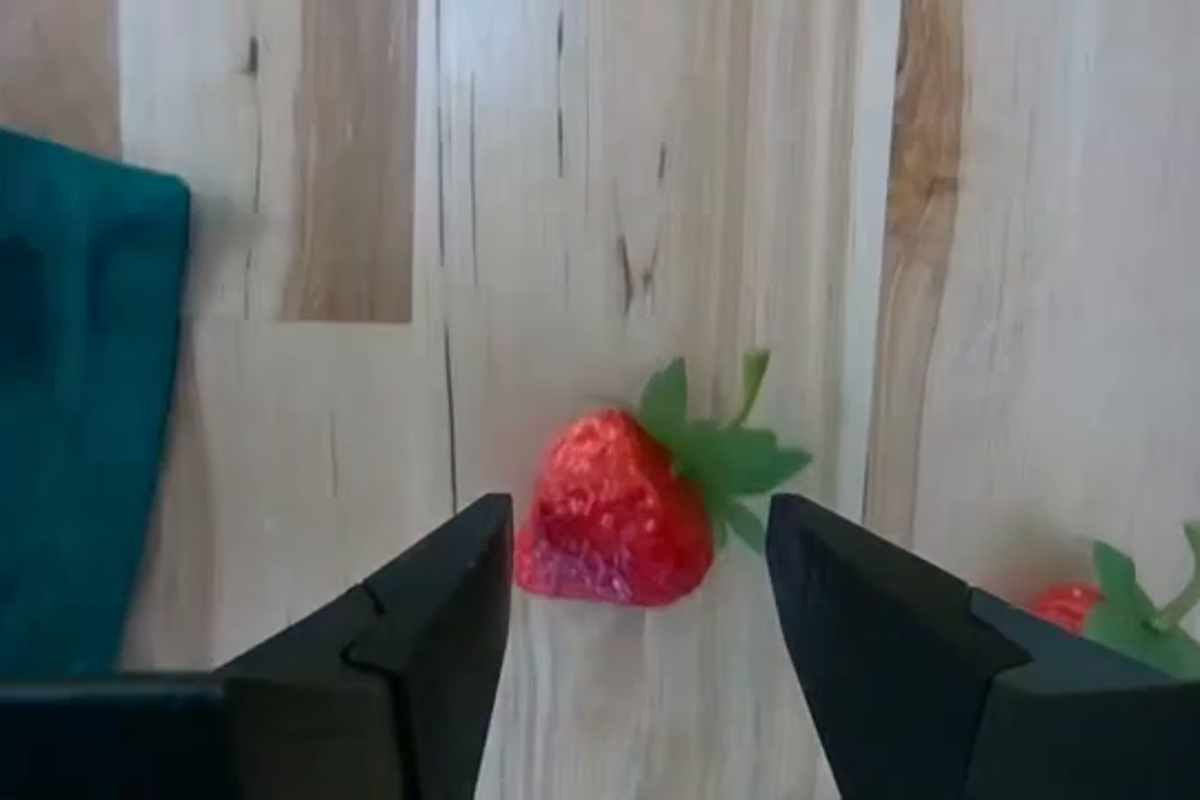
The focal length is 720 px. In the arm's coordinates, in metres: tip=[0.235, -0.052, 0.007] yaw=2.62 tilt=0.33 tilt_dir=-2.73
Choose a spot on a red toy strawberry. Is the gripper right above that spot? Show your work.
Red toy strawberry: pixel (623, 505)
Going straight down, the gripper lands at: (650, 526)
Offset right in the picture ~ -0.004 m
Offset up in the picture ~ 0.003 m
Picture right, in the arm's axes = (cos(yaw), sin(yaw)) = (cos(2.62), sin(2.62)) = (-0.867, 0.498)
Picture up, in the arm's axes = (-sin(yaw), cos(yaw)) = (-0.498, -0.867)
Move = offset right * picture right + offset up * picture up = -0.004 * (-0.867, 0.498) + 0.003 * (-0.498, -0.867) = (0.002, -0.005) m
New position = tip + move = (0.235, -0.052) + (0.002, -0.005) = (0.237, -0.057) m
Distance to move = sqrt(0.002**2 + (-0.005)**2) = 0.005 m
Lined up (within 0.02 m)? 0.005 < 0.02, so yes
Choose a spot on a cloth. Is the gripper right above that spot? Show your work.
Cloth: pixel (10, 378)
Going straight down, the gripper lands at: (650, 526)
Offset right in the picture ~ -0.094 m
Offset up in the picture ~ 0.023 m
Picture right, in the arm's axes = (cos(yaw), sin(yaw)) = (cos(2.62), sin(2.62)) = (-0.867, 0.498)
Picture up, in the arm's axes = (-sin(yaw), cos(yaw)) = (-0.498, -0.867)
Move = offset right * picture right + offset up * picture up = -0.094 * (-0.867, 0.498) + 0.023 * (-0.498, -0.867) = (0.070, -0.067) m
New position = tip + move = (0.235, -0.052) + (0.070, -0.067) = (0.305, -0.119) m
Distance to move = sqrt(0.070**2 + (-0.067)**2) = 0.097 m
Lined up (within 0.02 m)? 0.097 >= 0.02, so no
